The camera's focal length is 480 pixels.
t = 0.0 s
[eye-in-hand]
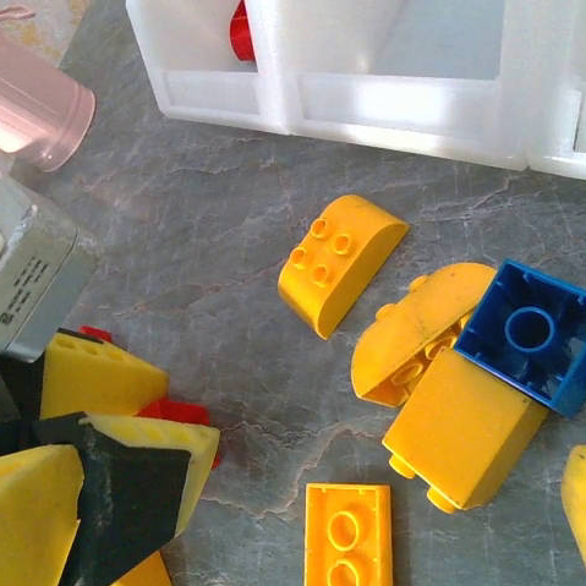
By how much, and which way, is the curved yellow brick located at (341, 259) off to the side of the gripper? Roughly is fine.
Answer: right by 8 mm
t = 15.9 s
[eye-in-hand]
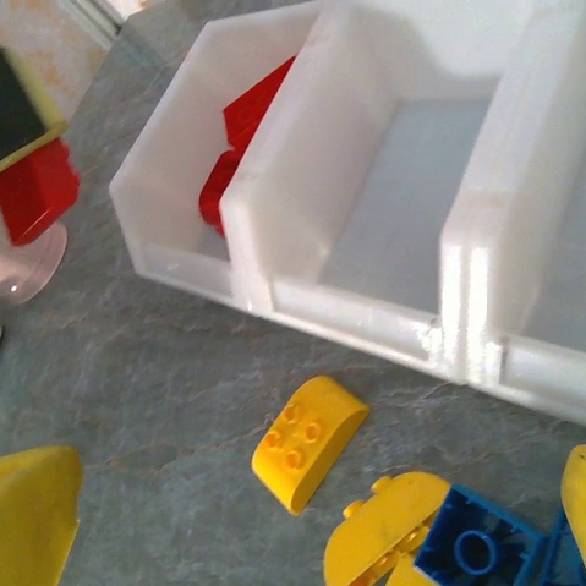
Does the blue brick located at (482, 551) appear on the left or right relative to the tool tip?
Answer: right
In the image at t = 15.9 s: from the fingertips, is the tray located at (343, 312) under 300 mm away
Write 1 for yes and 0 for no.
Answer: 1
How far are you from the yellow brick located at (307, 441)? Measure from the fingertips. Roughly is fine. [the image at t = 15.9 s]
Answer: 137 mm
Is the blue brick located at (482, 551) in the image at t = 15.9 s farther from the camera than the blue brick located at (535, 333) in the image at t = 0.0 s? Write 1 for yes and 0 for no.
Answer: 1
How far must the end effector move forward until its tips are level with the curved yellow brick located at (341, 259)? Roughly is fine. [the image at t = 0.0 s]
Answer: 121 mm
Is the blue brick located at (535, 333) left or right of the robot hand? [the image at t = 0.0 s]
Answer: right
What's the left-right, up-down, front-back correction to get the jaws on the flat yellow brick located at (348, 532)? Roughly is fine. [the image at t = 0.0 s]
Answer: right by 9 mm, then down by 86 mm, then forward by 51 mm
